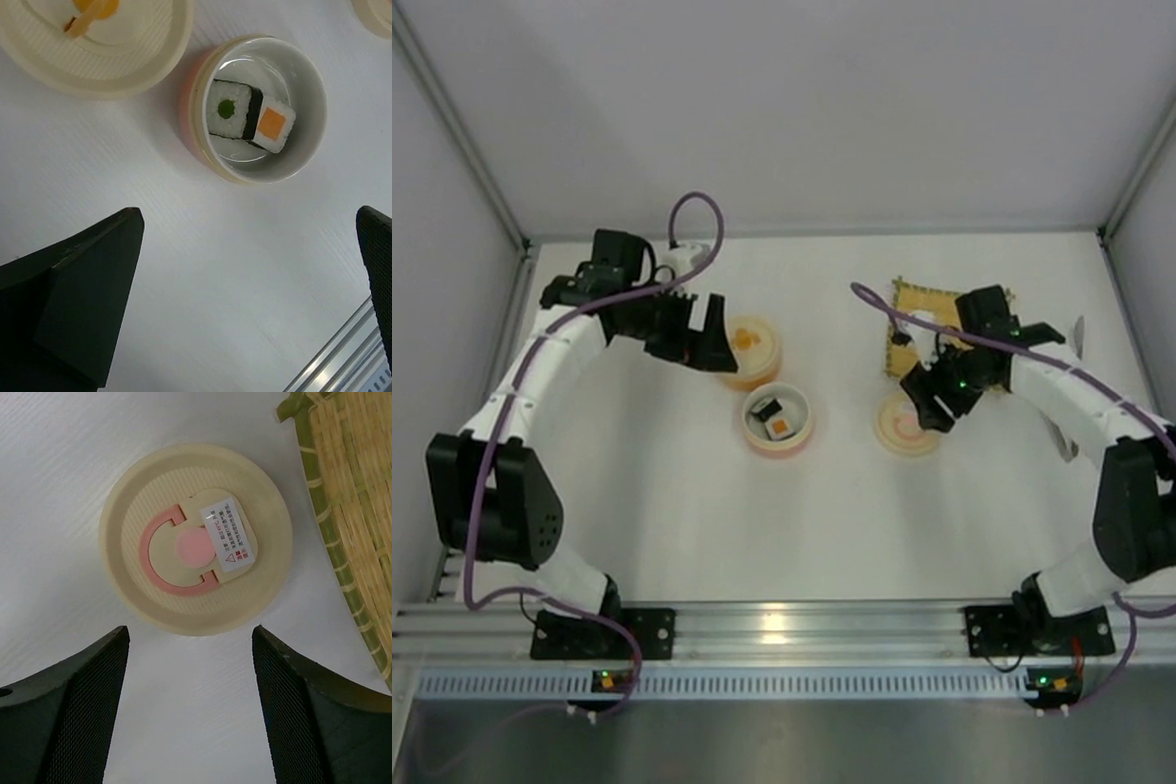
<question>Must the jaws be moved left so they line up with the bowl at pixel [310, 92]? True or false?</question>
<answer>false</answer>
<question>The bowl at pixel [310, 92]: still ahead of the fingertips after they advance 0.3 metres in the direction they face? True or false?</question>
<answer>false</answer>
